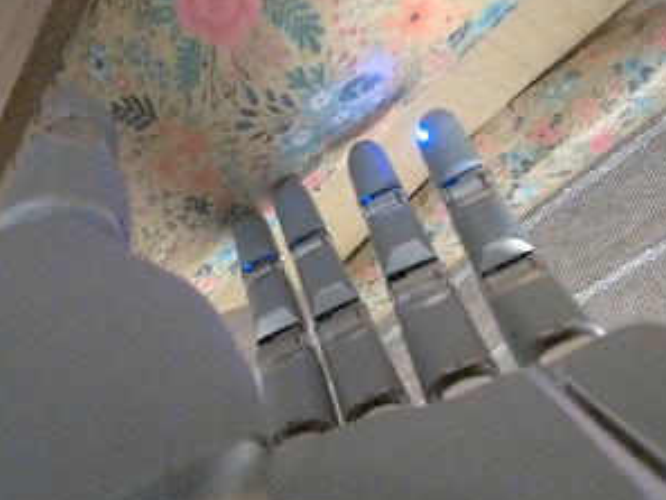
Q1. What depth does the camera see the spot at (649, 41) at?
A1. 51.3 cm

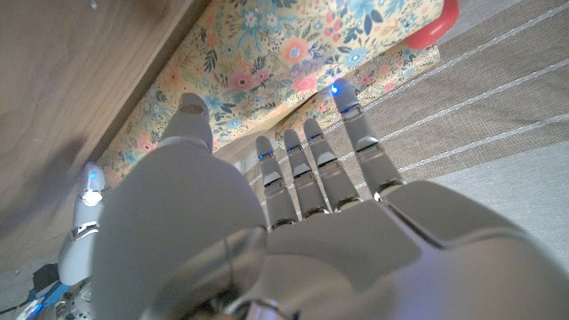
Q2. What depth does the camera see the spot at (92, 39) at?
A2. 12.9 cm

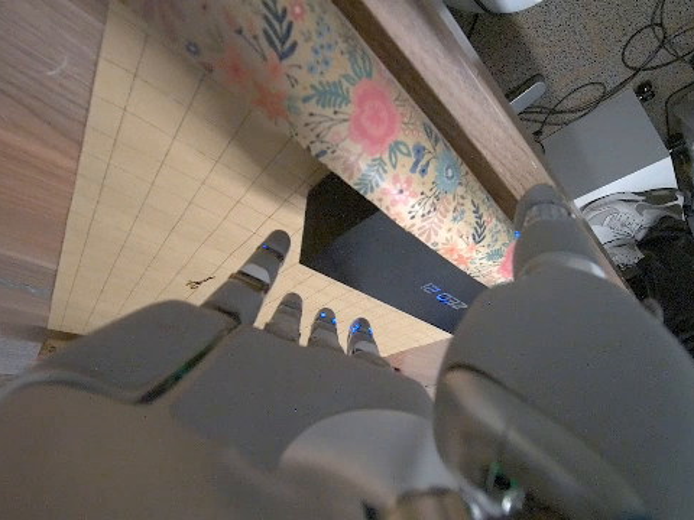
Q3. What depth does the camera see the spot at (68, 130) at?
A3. 20.6 cm

